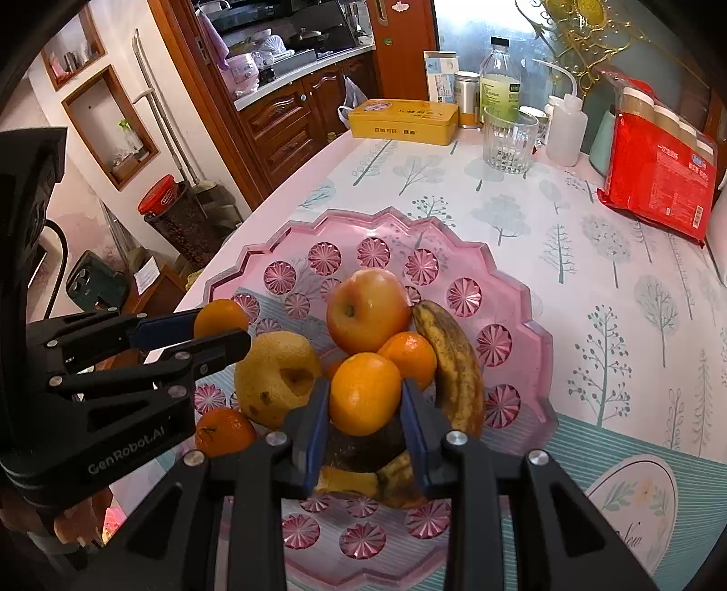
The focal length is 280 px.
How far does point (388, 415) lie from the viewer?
0.107m

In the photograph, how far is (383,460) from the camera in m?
0.138

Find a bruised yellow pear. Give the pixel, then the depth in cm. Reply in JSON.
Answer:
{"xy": [277, 380], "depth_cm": 17.0}

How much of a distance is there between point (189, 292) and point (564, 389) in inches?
16.99

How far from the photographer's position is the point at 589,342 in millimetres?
198

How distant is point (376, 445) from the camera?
14.3 cm

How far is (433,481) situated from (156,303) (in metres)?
1.290

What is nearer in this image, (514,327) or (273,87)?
(514,327)

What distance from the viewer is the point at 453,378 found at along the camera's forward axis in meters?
0.156

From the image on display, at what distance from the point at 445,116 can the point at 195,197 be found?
1.088m

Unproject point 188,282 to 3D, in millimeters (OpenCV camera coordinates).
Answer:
(-754, -130, 1019)

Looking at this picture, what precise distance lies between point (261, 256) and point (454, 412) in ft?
0.644

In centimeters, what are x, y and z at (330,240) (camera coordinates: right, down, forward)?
(-2.9, -6.2, 23.4)

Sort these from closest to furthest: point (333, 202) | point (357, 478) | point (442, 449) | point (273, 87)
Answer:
point (442, 449)
point (357, 478)
point (333, 202)
point (273, 87)

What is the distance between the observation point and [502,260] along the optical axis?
25.7cm

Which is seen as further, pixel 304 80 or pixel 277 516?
pixel 304 80

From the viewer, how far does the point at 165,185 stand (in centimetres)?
82.2

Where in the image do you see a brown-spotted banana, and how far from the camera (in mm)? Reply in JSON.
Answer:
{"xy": [455, 364], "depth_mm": 160}

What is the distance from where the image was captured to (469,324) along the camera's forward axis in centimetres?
19.2
